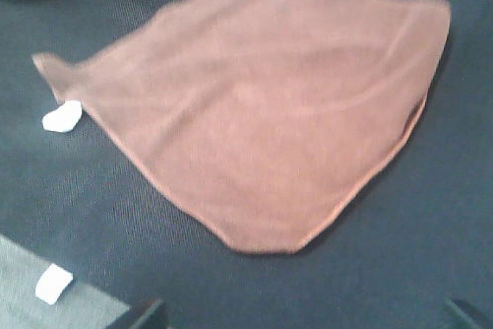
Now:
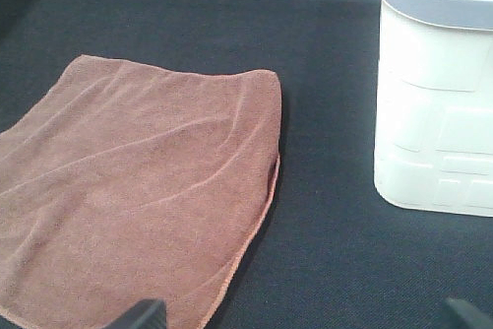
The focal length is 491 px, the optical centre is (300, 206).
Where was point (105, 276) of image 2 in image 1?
[234, 166]
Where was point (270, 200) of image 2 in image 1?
[403, 141]
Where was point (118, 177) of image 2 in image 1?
[266, 77]
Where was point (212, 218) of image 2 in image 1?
[342, 142]
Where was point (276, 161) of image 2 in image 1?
[420, 102]
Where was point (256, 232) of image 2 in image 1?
[380, 169]
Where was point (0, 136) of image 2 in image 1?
[174, 12]
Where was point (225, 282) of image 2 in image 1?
[339, 206]
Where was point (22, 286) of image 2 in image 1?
[162, 152]
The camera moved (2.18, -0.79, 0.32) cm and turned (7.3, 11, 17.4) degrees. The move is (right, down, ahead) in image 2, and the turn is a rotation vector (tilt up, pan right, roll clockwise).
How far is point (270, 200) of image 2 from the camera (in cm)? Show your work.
In image 1: (403, 141)
Lens distortion: small
With the camera's turn undone = (403, 141) rotated by (-7.3, -11, -17.4) degrees = (294, 191)
Parallax in x = 294 - 270 = 24 px
Pixels from centre = 294 - 300 = -6 px
Depth = (focal length × move right - pixels from centre × move ahead) / parallax = (491 × 2.18 - (-6) × 0.32) / 24 = (1070.38 - (-1.92)) / 24 = 1072.3 / 24 = 44.7 cm
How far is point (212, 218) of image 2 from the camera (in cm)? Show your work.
In image 1: (342, 142)
Lens distortion: small
With the camera's turn undone = (342, 142) rotated by (-7.3, -11, -17.4) degrees = (237, 209)
Parallax in x = 237 - 212 = 25 px
Pixels from centre = 237 - 300 = -63 px
Depth = (focal length × move right - pixels from centre × move ahead) / parallax = (491 × 2.18 - (-63) × 0.32) / 25 = (1070.38 - (-20.16)) / 25 = 1090.54 / 25 = 43.6 cm
